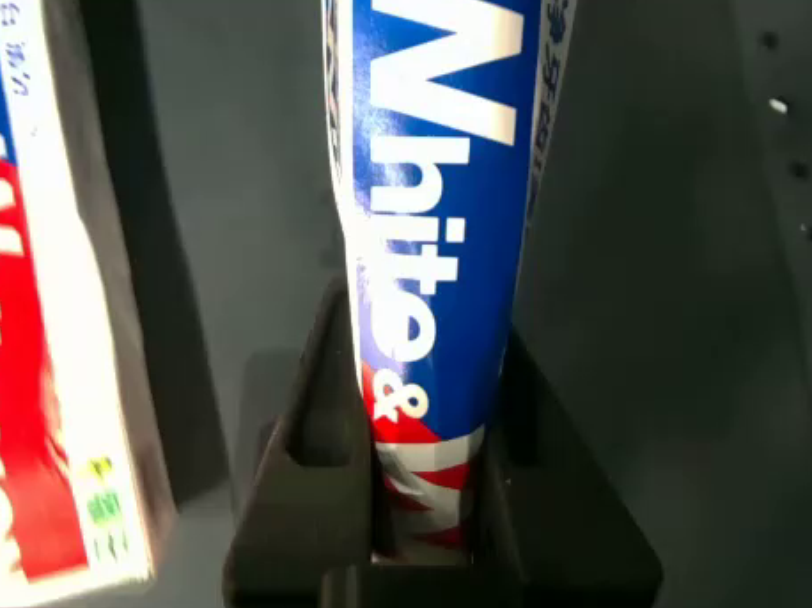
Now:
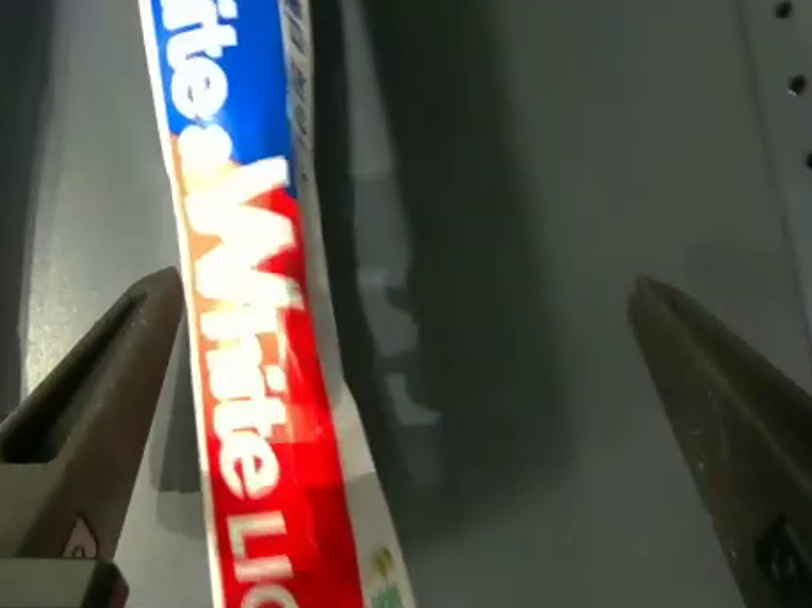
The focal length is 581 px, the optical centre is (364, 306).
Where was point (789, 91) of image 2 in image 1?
[763, 45]
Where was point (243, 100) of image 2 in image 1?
moved
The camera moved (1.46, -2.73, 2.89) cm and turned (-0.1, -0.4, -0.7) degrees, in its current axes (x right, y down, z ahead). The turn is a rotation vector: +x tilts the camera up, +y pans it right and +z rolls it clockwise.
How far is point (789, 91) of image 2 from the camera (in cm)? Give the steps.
Match in image 1: (763, 45)
Lens distortion: small
Corrected for the turn = (763, 45) rotated by (0.1, 0.4, 0.7) degrees = (773, 47)
Parallax in y = 47 − 91 = -44 px
Pixels from centre = 47 − 306 = -259 px
Depth = (focal length × move down − pixels from centre × move ahead) ÷ parallax = (581 × (-2.73) − (-259) × 2.89) ÷ (-44) = (-1586.13 − (-748.51)) ÷ (-44) = -837.62 ÷ (-44) = 19.0 cm
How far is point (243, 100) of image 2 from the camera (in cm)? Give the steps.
Match in image 1: it moved, so can't triangulate
Estimated depth ≈ 10.5 cm
